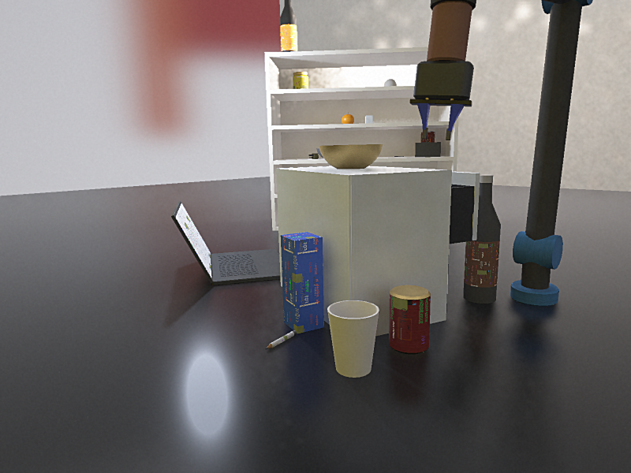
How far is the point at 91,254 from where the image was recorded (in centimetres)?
162.1

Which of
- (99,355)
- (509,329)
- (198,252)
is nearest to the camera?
(99,355)

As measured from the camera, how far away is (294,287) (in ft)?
2.84

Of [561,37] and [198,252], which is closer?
[561,37]

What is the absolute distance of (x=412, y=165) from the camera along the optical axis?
2225mm

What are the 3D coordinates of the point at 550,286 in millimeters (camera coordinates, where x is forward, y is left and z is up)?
(1027, -562, -120)

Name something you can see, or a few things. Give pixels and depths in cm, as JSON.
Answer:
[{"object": "bottle", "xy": [483, 250], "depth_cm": 100.0}, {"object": "cup", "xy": [353, 336], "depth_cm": 68.2}, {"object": "pen", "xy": [281, 340], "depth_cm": 83.6}, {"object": "laptop", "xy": [227, 262], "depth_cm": 140.0}]

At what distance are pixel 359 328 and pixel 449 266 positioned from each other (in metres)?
0.75

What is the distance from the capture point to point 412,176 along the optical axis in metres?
0.83

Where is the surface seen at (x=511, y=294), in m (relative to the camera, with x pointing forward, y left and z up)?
(1.048, -0.477, -0.141)

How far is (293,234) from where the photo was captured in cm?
90.0

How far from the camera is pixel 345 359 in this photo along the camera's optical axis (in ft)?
2.30

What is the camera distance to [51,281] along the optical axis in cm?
127.9

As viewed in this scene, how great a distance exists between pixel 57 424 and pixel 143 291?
59.3cm

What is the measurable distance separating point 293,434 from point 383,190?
0.45m

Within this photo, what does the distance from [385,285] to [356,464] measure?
0.39m

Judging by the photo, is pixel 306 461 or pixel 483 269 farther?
pixel 483 269

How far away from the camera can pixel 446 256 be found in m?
0.90
